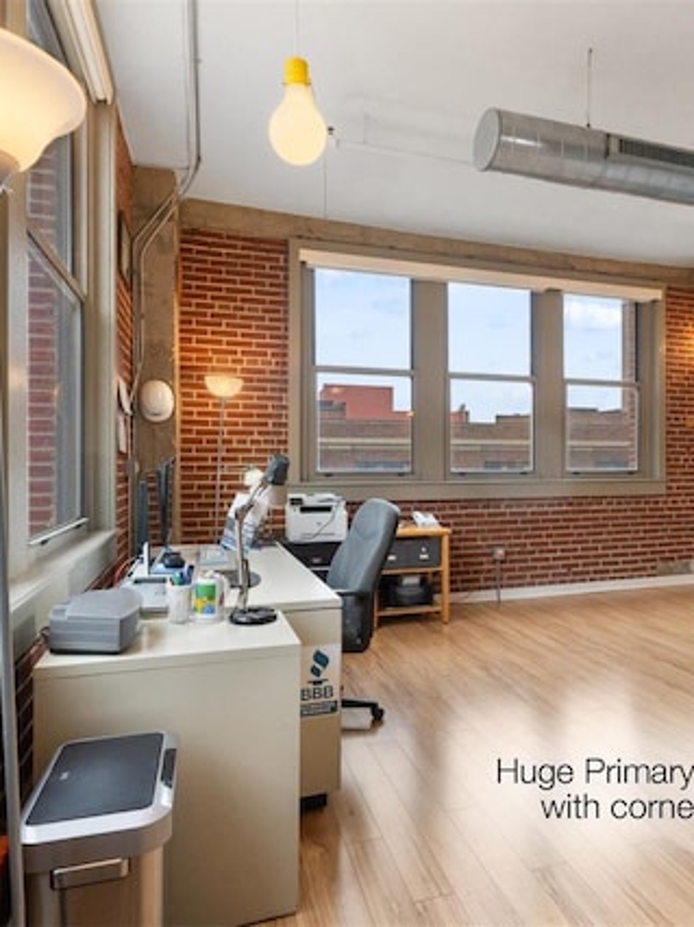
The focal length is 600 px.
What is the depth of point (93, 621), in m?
1.517
